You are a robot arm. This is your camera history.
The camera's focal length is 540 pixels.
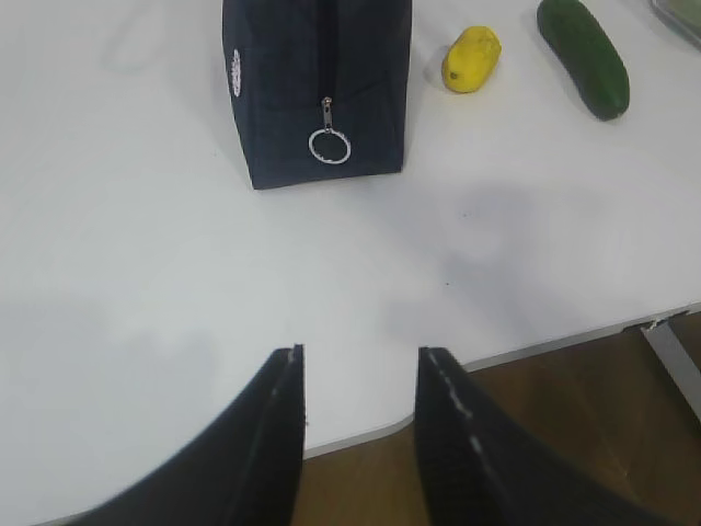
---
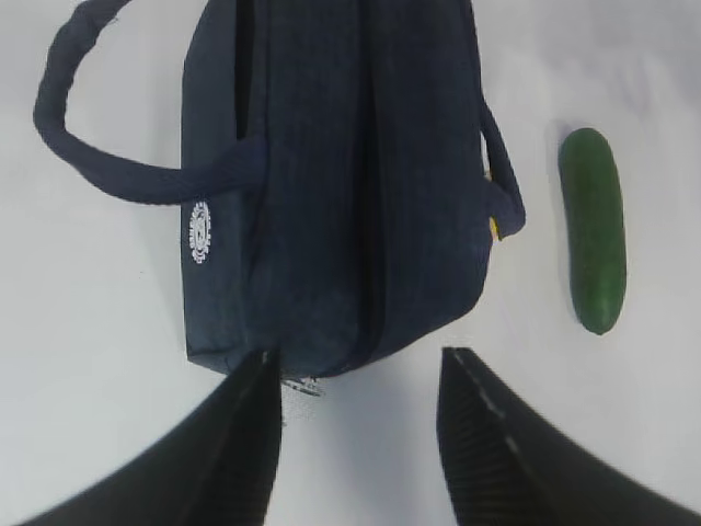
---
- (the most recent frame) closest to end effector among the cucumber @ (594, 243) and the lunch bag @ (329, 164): the lunch bag
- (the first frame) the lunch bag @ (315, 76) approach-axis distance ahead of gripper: 25.3 centimetres
